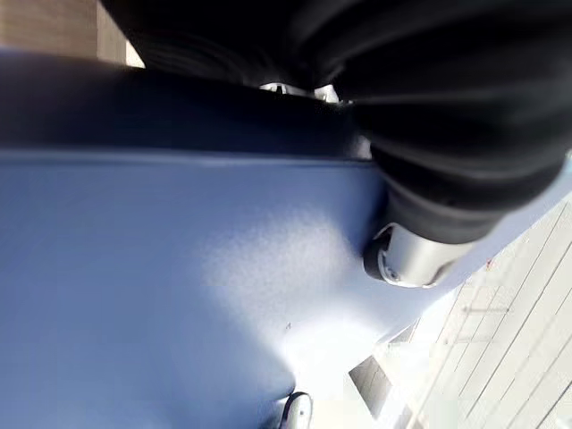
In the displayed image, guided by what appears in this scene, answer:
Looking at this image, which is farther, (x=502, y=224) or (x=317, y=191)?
(x=502, y=224)

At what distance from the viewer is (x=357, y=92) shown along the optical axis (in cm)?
6.2

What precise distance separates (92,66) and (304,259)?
73 millimetres

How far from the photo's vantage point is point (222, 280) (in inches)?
2.82

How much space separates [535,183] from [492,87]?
0.027m

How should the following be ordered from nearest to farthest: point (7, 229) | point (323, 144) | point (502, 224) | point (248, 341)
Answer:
1. point (7, 229)
2. point (323, 144)
3. point (248, 341)
4. point (502, 224)

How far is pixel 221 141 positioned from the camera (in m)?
0.056

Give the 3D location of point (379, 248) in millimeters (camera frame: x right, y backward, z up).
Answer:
(28, -89, -9)

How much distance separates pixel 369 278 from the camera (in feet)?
0.353

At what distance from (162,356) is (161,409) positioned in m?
0.032

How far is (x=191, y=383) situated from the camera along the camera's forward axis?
9.6 cm

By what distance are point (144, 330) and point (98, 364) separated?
0.014 meters

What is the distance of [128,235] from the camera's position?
54 millimetres

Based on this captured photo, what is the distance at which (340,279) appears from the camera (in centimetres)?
9.9

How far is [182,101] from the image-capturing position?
64 mm

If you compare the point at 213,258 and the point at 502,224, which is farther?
the point at 502,224

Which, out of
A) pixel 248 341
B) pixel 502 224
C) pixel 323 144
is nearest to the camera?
pixel 323 144

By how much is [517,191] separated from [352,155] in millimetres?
36

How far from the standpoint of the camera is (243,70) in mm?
74

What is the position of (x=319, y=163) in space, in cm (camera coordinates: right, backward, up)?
(0.6, -6.3, 1.4)

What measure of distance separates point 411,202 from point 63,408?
10.7 centimetres

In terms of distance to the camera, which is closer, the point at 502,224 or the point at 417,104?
the point at 417,104

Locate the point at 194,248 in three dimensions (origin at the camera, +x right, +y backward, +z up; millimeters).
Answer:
(-23, -61, -6)
